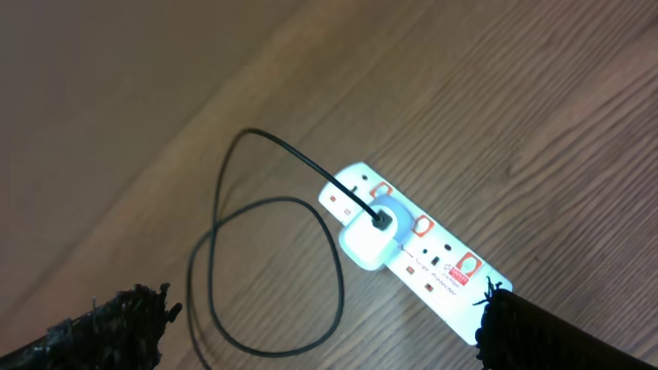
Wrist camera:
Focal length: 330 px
- Okay, the point at (220,323) versus the point at (357,210): which one's closer to the camera?
- the point at (357,210)
- How far does the camera sit from the point at (640,60)?
- 31.7 cm
- How far away does the point at (461,89) sit from the point where this was shot?
- 36.6 cm
- Find the distance between the point at (630,338) and the camera.
- 26.6 cm
- What's the as-the-crow-flies distance from the point at (367,90) to the point at (357,210)?
- 15.5 cm
